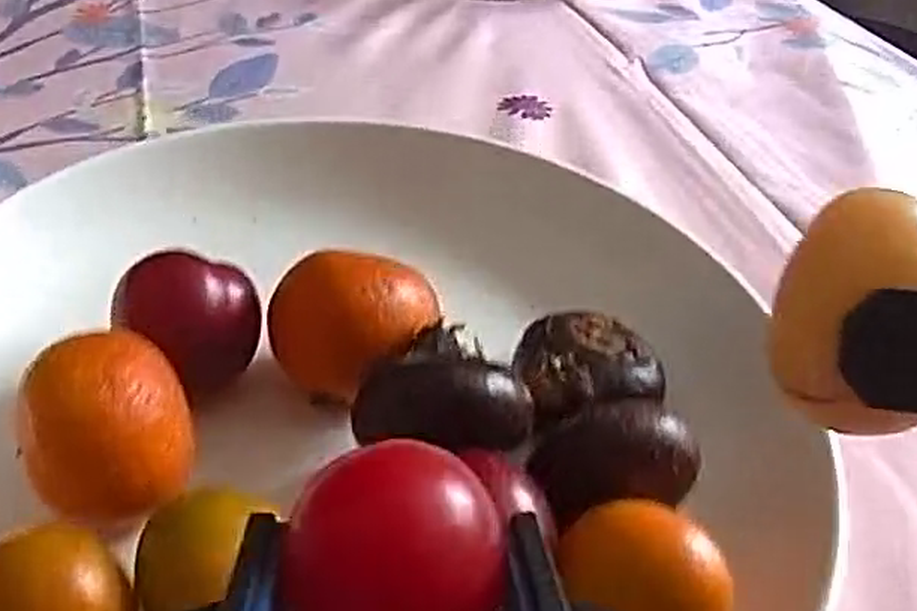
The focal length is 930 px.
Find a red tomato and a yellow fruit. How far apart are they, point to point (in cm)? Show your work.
Red tomato: pixel (396, 557), depth ≈ 10.7 cm
Yellow fruit: pixel (869, 240), depth ≈ 13.3 cm
Offset in the image plane ≈ 8.6 cm
Depth offset = 13.3 − 10.7 = 2.6 cm
Total distance = √(offset in the image plane² + depth offset²) = √(8.6² + 2.6²) = 9.0 cm
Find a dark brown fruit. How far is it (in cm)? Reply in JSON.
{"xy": [628, 450], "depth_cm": 20.1}
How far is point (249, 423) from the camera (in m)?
0.249
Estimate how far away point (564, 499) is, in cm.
20.2
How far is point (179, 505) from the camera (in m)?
0.182
